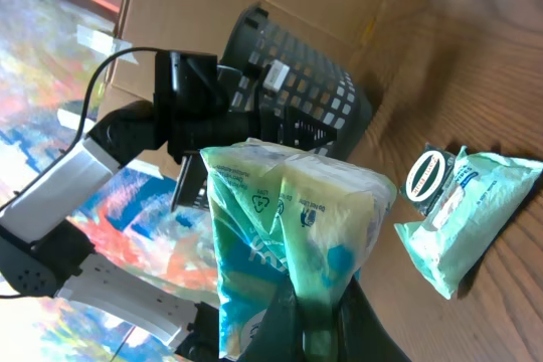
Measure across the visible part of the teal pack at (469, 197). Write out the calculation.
Real size ≈ 11.4 cm
Opposite edges: (417, 268), (501, 156)
Apparent size = √((501 − 417)² + (268 − 156)²) = 140 px
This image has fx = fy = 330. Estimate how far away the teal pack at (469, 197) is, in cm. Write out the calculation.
Depth = focal length × real size / apparent size = 330 × 11.4 / 140 = 26.9 cm
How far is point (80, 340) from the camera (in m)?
1.268
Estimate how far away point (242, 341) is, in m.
0.108
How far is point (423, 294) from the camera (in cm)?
30.3
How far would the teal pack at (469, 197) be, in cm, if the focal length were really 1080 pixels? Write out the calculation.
Depth = focal length × real size / apparent size = 1080 × 11.4 / 140 = 87.9 cm
